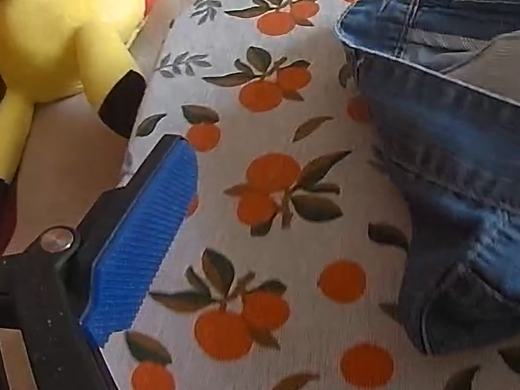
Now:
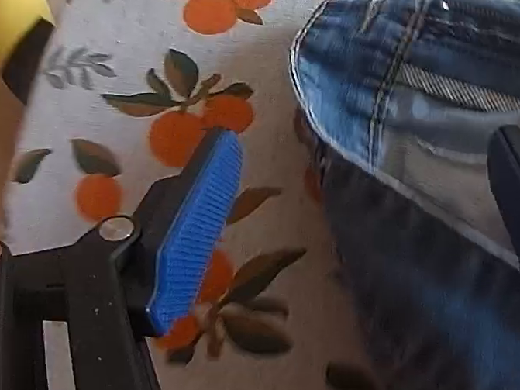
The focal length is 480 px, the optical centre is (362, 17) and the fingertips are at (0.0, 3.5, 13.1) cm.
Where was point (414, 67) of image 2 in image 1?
[417, 29]
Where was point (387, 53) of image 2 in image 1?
[397, 22]
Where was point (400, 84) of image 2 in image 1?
[409, 42]
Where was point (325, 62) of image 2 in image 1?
[357, 33]
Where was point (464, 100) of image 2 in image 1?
[453, 46]
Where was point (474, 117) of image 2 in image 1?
[461, 55]
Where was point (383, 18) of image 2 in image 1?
[393, 2]
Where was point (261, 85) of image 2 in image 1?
[315, 59]
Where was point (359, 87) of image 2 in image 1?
[382, 46]
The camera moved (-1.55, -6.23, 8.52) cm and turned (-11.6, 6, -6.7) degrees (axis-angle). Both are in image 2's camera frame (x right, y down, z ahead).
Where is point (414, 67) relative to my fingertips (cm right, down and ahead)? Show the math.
Same point in image 1: (417, 29)
Lens distortion: small
With the camera's turn undone = (417, 29) rotated by (11.6, -6, 6.7) degrees = (371, -65)
Disparity in y = -65 - 67 = -132 px
Pixels from centre = -65 - 17 = -82 px
Depth = (focal length * move down - pixels from centre * move ahead) / disparity = (480 * (-6.23) - (-82) * 8.52) / (-132) = (-2990.4 - (-698.64)) / (-132) = -2291.76 / (-132) = 17.4 cm
Right of the camera = (x - centre x) * depth / focal length = (414 - 362) * 17.4 / 480 = 1.9 cm
Down from the camera = (y - centre y) * depth / focal length = (67 - 17) * 17.4 / 480 = 1.8 cm
From the fingertips = (right, down, depth) - fingertips = (1.9, 1.8, 17.4) - (0.0, 3.5, 13.1) = (1.9, -1.7, 4.3) cm
Would closing now pinch that exact spot? no
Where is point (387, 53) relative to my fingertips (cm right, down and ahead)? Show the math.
Same point in image 1: (397, 22)
Lens distortion: small
With the camera's turn undone = (397, 22) rotated by (11.6, -6, 6.7) degrees = (352, -75)
Disparity in y = -75 - 53 = -128 px
Pixels from centre = -75 - 17 = -92 px
Depth = (focal length * move down - pixels from centre * move ahead) / disparity = (480 * (-6.23) - (-92) * 8.52) / (-128) = (-2990.4 - (-783.84)) / (-128) = -2206.56 / (-128) = 17.2 cm
Right of the camera = (x - centre x) * depth / focal length = (387 - 362) * 17.2 / 480 = 0.9 cm
Down from the camera = (y - centre y) * depth / focal length = (53 - 17) * 17.2 / 480 = 1.3 cm
From the fingertips = (right, down, depth) - fingertips = (0.9, 1.3, 17.2) - (0.0, 3.5, 13.1) = (0.9, -2.2, 4.1) cm
Would closing now pinch that exact spot? no
